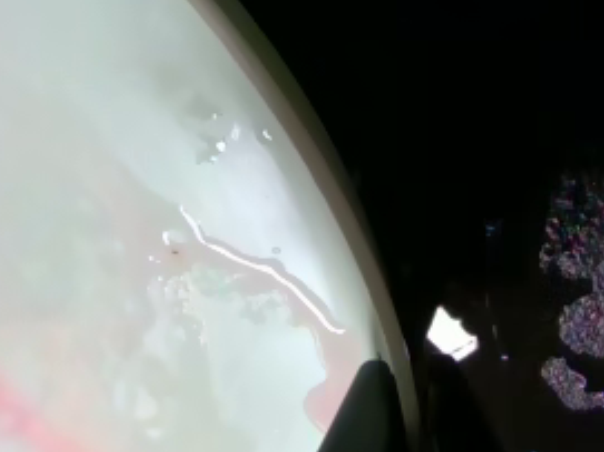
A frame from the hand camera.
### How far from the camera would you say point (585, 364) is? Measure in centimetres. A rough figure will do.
roughly 12 cm

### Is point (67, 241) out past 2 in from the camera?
yes

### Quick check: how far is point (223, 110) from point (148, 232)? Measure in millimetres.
roughly 26 mm

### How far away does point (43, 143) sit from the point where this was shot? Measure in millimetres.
roughly 115 mm

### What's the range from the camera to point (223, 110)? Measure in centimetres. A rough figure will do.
roughly 10 cm

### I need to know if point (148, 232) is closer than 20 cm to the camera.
yes

